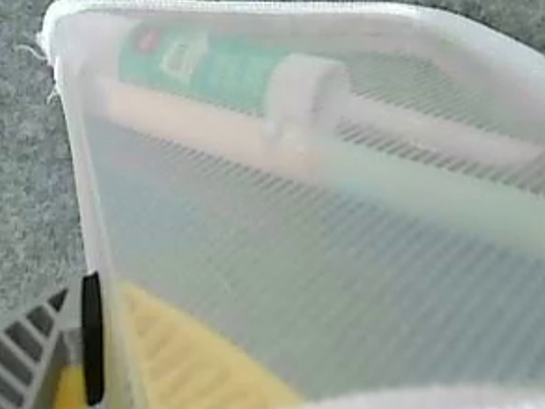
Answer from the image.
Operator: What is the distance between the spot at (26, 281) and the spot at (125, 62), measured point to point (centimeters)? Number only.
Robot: 7
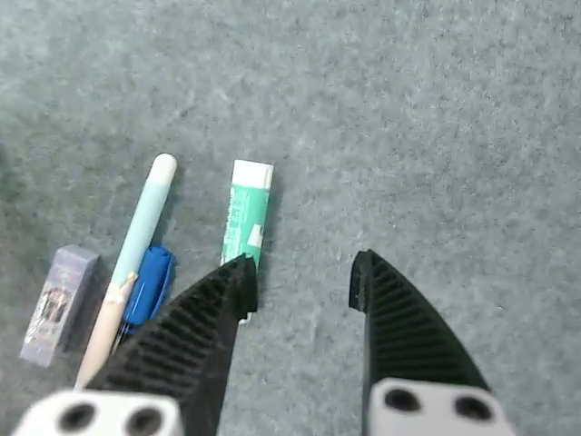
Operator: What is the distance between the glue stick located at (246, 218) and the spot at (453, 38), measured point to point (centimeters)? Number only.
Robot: 14
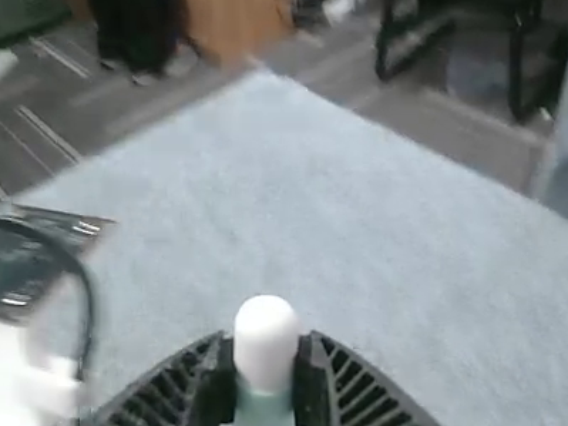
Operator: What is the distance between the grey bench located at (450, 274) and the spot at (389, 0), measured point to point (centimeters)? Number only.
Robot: 134
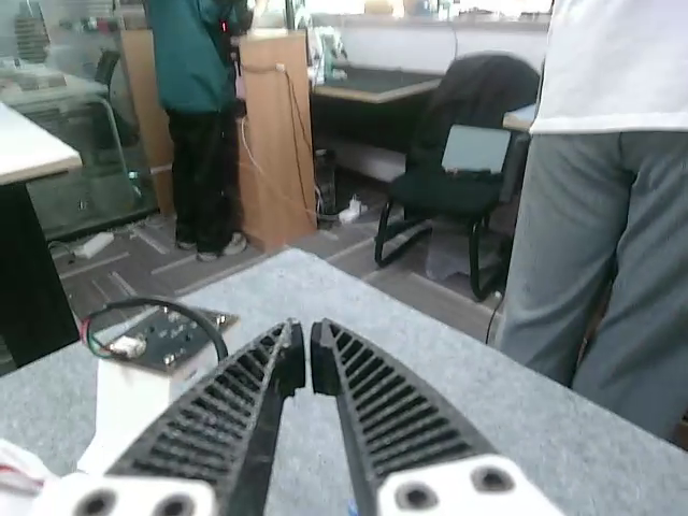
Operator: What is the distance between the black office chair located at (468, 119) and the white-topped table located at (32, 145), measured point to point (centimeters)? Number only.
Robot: 126
